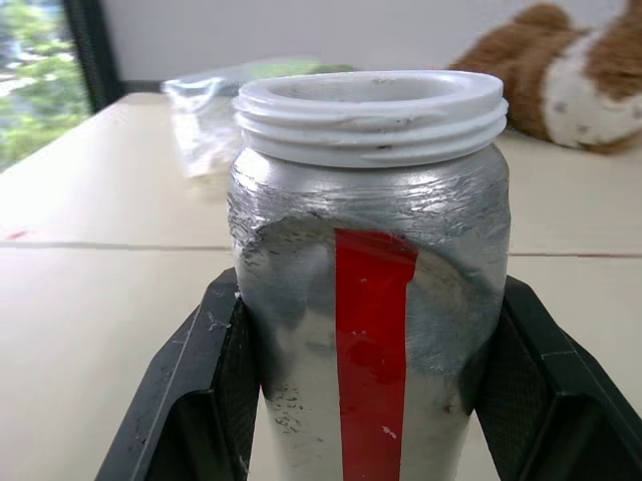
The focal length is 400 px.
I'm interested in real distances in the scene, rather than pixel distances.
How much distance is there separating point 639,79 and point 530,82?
0.264 feet

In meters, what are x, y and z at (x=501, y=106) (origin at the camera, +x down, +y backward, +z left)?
(-0.021, -0.061, -0.028)

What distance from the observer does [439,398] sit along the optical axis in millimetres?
69

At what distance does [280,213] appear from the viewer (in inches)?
2.39

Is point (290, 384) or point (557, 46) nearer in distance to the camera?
point (290, 384)

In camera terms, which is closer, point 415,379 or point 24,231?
point 415,379

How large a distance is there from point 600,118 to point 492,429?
34.6 centimetres

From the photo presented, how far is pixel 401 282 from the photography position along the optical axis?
59mm

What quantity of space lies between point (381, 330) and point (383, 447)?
27mm

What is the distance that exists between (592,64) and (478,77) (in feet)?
1.107

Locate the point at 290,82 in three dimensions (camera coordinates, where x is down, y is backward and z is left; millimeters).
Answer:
(-32, -79, 6)

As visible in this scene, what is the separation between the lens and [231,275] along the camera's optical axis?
8.1cm

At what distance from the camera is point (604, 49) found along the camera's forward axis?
1.029ft

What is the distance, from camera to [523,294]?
0.072m

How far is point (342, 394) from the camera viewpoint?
0.068m

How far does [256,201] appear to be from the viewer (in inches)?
2.49

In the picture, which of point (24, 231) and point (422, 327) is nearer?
point (422, 327)

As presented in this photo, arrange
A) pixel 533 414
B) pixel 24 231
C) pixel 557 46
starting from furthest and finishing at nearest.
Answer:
pixel 557 46 → pixel 24 231 → pixel 533 414

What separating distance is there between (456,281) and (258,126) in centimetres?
3.9

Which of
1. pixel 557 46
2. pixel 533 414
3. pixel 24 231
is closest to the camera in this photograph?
pixel 533 414

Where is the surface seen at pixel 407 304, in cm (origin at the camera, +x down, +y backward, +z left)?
(1.0, -6.0, -1.3)

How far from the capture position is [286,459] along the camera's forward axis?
3.31 inches

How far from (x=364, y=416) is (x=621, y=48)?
37.1cm
